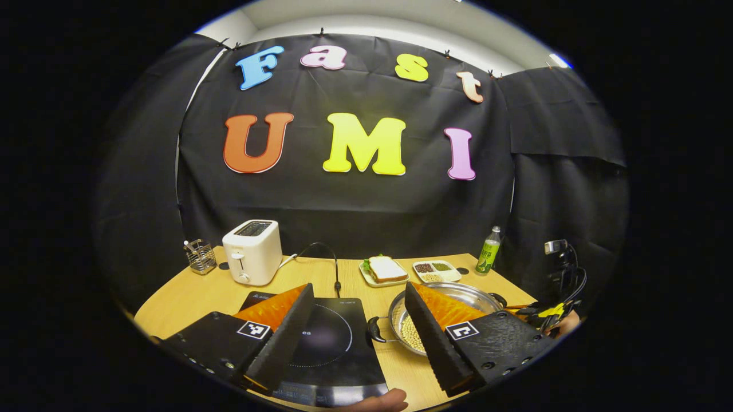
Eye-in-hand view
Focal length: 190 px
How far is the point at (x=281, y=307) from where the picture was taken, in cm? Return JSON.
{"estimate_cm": 9.7}
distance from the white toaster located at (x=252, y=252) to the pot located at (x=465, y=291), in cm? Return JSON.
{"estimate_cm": 52.0}
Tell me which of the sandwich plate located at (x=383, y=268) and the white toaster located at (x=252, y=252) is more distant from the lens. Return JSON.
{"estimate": "sandwich plate"}
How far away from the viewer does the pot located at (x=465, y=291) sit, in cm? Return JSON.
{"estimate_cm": 35.7}
